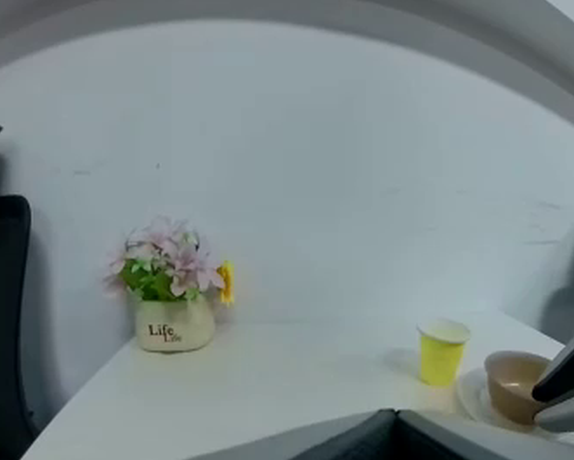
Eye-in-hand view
What's the distance between the small white plate located at (472, 396) and the spot at pixel (365, 325)?
=> Best guess: 0.266 metres.
What's the distance between the flower pot located at (172, 316) and the spot at pixel (222, 224)?
=> Best guess: 0.184 metres.
What's the distance between the spot at pixel (436, 75) and the spot at pixel (302, 80)?
=> Best guess: 0.275 metres.
What's the distance between the spot at pixel (401, 63) and the spot at pixel (387, 243)?
=> Best guess: 0.375 metres.
closer to camera: the small white plate located at (472, 396) or the flower pot located at (172, 316)?
=> The small white plate is the nearer one.
Is the gap between the camera and the spot at pixel (365, 325) smaller than 0.2 metres?
=> no
